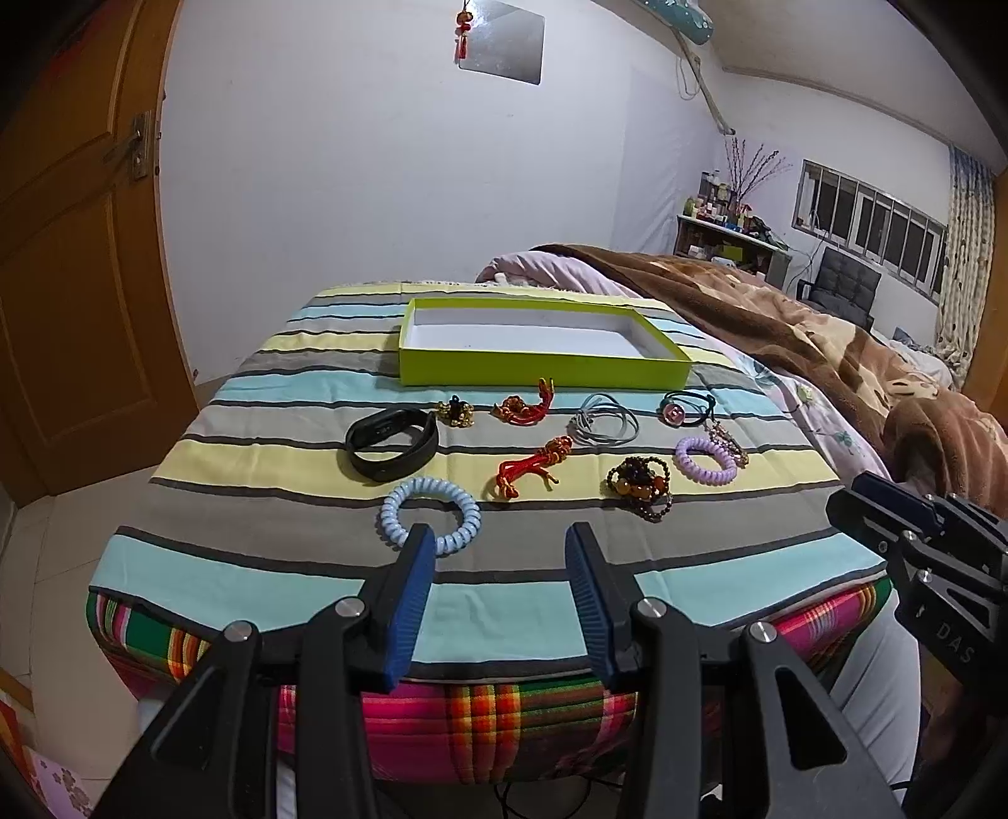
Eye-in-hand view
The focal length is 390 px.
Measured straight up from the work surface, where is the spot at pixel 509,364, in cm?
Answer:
2.1 centimeters
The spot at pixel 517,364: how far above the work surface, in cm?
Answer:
2.1 centimeters
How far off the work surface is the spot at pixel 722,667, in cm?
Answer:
9.5 centimeters
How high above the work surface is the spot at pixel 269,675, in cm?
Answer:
8.7 centimeters
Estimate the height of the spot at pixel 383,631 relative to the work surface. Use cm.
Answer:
9.1 centimeters
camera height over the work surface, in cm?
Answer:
16.6 centimeters
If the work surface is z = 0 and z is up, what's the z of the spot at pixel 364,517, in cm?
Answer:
0.0 centimeters
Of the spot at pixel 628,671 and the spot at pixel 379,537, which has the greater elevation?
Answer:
the spot at pixel 628,671
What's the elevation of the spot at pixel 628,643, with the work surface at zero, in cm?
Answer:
9.2 centimeters
